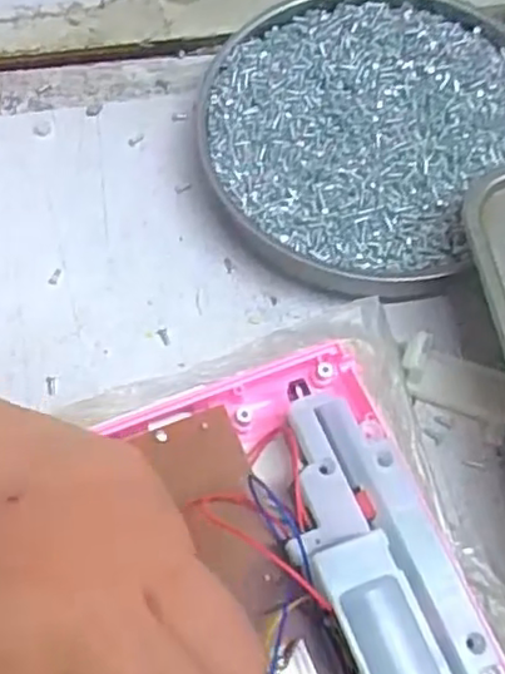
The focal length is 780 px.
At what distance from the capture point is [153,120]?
1.071ft

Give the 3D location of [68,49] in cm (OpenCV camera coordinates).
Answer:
(-8.0, -12.6, 33.3)

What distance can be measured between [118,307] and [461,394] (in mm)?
127

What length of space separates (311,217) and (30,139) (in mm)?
126

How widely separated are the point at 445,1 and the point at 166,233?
149 mm

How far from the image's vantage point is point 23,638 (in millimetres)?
139

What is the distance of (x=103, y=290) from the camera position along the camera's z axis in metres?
0.29

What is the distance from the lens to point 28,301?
11.49 inches

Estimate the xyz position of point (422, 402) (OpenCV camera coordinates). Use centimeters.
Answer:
(5.9, 2.3, 27.7)

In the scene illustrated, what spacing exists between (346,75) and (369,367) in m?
0.13

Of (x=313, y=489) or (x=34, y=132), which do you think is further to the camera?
(x=34, y=132)

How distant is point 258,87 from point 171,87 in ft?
0.16

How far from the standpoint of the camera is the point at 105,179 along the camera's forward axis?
0.31 m

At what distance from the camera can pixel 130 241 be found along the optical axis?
30.2 centimetres

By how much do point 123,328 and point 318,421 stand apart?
97 mm

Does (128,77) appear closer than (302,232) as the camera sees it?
No

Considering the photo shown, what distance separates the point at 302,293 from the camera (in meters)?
0.29

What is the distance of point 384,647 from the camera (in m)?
0.18

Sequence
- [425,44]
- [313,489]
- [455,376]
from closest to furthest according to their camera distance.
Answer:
1. [313,489]
2. [455,376]
3. [425,44]

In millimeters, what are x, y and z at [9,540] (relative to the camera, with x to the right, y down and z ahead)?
(-47, 40, 150)

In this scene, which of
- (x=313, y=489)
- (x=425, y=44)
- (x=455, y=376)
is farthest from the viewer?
(x=425, y=44)

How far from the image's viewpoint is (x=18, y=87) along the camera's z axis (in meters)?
0.33
